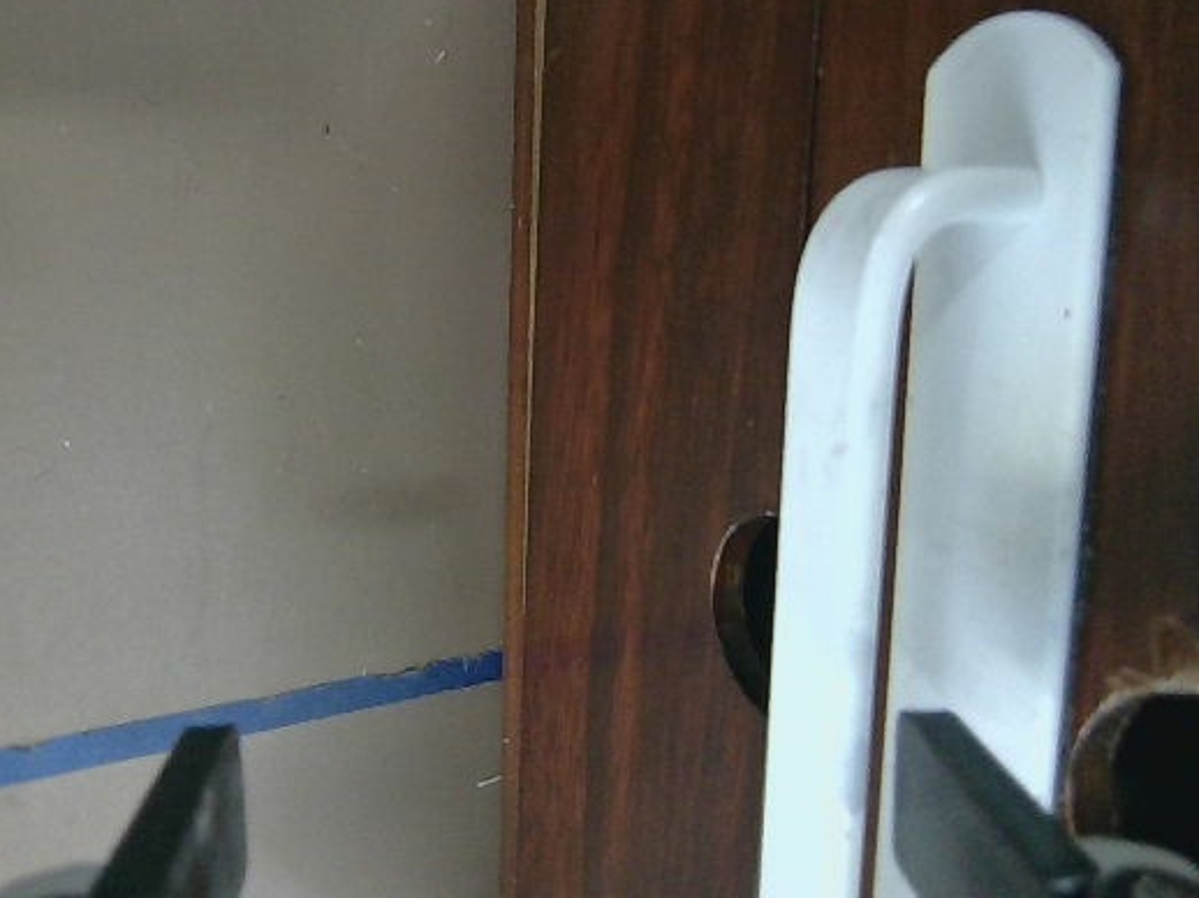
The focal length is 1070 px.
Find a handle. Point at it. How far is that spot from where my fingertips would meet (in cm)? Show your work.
Where the fingertips would meet: pixel (564, 738), depth ≈ 16.0 cm
Handle: pixel (996, 221), depth ≈ 14.6 cm
Ahead = object depth − fingertip depth = 14.6 − 16.0 = -1.4 cm
Right of the fingertips ≈ 5.8 cm
Down from the fingertips ≈ -7.6 cm
Straight-line distance = √(ahead² + right² + down²) = √((-1.4)² + 5.8² + (-7.6)²) = 9.7 cm
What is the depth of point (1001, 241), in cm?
14.8
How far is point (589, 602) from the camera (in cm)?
26.8
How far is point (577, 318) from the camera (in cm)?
26.6
